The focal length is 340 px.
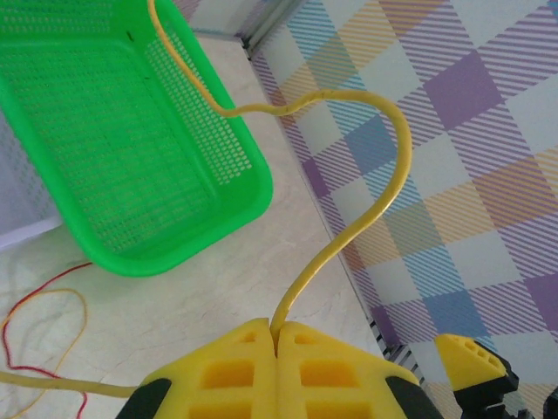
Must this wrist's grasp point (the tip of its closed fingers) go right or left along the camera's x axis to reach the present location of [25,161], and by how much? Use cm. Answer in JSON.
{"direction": "left", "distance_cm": 24.3}

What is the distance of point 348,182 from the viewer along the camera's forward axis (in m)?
0.70

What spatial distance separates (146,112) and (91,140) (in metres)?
0.10

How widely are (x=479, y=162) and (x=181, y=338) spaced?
0.51 meters

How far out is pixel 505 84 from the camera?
48.8 centimetres

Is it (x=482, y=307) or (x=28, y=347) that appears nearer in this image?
(x=28, y=347)

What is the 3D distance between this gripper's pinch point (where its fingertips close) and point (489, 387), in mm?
346

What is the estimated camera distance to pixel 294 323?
88 mm

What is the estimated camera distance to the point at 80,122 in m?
0.44

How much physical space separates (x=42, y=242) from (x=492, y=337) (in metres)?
0.69

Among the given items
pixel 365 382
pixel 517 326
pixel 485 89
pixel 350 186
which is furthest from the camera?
pixel 350 186

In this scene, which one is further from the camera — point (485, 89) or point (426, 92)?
point (426, 92)

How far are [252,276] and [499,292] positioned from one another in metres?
0.41

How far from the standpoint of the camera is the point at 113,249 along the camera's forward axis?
41.0 centimetres

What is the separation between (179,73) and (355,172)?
14.81 inches

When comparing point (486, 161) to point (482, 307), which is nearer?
point (486, 161)

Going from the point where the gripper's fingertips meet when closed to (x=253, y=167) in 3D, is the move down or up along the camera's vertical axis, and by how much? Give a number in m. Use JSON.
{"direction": "up", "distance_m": 0.096}

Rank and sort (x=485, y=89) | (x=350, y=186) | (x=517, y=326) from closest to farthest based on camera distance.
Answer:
(x=485, y=89), (x=517, y=326), (x=350, y=186)

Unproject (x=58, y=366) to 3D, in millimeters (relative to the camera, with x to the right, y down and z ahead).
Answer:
(-218, 157, 343)

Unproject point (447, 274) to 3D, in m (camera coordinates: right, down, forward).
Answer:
(0.313, 0.115, 0.613)

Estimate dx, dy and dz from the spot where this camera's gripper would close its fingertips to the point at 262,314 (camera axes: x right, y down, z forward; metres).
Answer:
(-0.018, 0.121, 0.422)

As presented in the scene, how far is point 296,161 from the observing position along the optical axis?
0.77 meters

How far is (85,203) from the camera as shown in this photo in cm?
40.7

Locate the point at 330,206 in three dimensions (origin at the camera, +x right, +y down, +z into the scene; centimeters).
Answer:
(12.4, -0.9, 74.9)

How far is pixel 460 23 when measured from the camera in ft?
1.66

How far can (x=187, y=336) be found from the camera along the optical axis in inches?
17.05
